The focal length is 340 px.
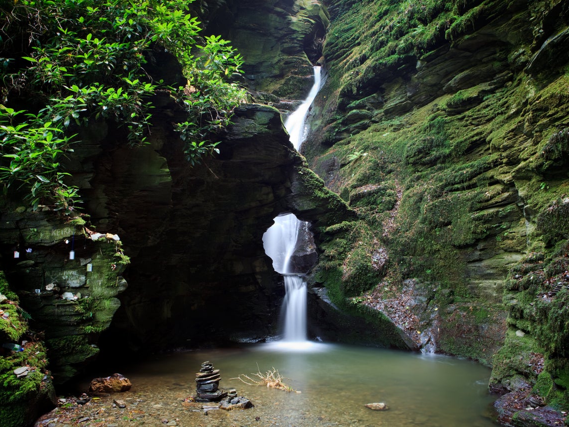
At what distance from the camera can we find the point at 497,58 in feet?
32.1

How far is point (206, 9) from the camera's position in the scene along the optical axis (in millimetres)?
11107

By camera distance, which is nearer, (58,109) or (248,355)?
(58,109)

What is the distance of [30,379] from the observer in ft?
12.5

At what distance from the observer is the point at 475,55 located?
1030 centimetres

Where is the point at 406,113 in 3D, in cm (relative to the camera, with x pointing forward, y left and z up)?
(1266, -451, 369)

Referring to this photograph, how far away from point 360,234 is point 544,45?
6.53 meters

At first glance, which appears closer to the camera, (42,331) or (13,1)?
(42,331)

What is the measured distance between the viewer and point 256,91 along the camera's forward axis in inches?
683

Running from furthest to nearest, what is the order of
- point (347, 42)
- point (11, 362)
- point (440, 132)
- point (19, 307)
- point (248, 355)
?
1. point (347, 42)
2. point (440, 132)
3. point (248, 355)
4. point (19, 307)
5. point (11, 362)

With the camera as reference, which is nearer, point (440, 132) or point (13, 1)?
point (13, 1)

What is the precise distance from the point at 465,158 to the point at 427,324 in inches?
184

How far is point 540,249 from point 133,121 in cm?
782

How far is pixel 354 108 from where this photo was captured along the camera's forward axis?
1442cm

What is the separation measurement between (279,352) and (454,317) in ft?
14.7

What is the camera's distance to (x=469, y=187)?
903 centimetres

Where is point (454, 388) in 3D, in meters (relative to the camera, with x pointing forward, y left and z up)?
(5.86, -2.93, -3.01)

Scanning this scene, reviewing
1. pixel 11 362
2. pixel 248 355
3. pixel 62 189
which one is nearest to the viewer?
pixel 11 362

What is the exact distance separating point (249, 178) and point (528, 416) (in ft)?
27.2

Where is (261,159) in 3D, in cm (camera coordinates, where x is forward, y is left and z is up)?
(1011, 68, 159)

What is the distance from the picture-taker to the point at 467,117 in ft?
32.9

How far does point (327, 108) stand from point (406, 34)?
4.39 meters

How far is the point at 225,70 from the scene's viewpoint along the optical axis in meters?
7.96
